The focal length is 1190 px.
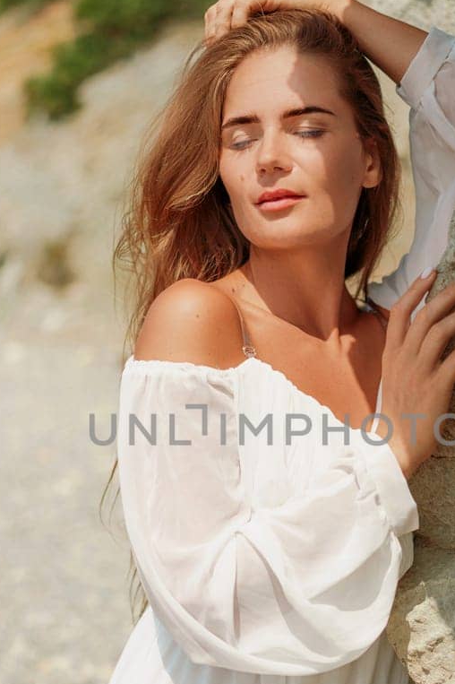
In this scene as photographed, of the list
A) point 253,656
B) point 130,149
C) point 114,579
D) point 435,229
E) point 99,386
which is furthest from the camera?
point 130,149

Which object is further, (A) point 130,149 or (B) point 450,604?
(A) point 130,149

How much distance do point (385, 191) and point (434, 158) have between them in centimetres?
31

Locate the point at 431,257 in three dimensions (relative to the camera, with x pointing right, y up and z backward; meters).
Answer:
(0.41, 0.17, -2.37)

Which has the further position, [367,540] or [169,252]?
[169,252]

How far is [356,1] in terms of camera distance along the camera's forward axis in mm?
2487

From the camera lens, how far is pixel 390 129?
8.47 ft

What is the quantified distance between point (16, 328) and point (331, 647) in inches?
480

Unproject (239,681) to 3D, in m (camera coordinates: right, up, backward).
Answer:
(0.02, -0.62, -2.14)

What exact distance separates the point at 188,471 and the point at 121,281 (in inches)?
386

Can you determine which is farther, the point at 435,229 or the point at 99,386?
the point at 99,386

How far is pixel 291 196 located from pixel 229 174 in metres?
0.14

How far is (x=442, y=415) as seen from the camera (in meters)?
2.08

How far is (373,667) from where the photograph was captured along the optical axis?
7.50 ft

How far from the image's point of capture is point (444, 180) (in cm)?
240

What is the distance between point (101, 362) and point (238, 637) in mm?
10105

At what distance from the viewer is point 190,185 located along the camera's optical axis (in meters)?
2.52

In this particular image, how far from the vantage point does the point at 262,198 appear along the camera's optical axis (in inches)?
92.3

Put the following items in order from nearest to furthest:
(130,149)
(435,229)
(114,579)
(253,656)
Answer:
(253,656), (435,229), (114,579), (130,149)

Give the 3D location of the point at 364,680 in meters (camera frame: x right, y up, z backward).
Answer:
(0.26, -0.66, -2.26)

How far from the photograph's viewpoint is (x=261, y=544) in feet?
6.53

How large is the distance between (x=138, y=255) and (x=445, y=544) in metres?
0.96

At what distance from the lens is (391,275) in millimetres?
2583
